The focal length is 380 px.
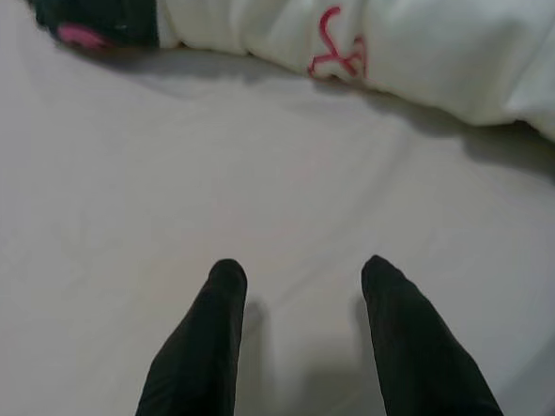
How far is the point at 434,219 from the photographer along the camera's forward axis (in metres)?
0.166

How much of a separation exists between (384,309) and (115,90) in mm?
255

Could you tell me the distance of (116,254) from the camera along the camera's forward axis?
184 mm

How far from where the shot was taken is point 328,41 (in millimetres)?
208

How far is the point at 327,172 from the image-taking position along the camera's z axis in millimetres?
187

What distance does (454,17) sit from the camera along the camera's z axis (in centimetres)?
15.8

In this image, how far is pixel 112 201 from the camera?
206mm

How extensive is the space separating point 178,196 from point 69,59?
201 millimetres

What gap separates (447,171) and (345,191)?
0.049m

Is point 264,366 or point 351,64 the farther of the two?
point 351,64

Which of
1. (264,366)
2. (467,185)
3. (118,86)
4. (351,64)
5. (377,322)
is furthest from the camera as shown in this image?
(118,86)

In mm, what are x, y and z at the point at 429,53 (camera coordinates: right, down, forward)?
(70, -71, 175)

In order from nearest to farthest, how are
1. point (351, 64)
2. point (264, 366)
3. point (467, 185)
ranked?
1. point (264, 366)
2. point (467, 185)
3. point (351, 64)

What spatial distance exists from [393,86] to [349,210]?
0.078m

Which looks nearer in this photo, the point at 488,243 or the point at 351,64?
the point at 488,243

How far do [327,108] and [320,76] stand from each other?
0.030 meters

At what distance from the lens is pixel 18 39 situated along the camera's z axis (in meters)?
0.353

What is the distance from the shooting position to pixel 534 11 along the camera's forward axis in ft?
0.464

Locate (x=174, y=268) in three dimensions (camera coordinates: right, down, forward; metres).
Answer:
(-0.047, 0.028, 0.172)

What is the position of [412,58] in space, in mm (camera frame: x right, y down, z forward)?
(65, -71, 182)

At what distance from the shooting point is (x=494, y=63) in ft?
0.526

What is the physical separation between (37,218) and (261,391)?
0.160 meters

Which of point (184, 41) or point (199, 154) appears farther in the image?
point (184, 41)
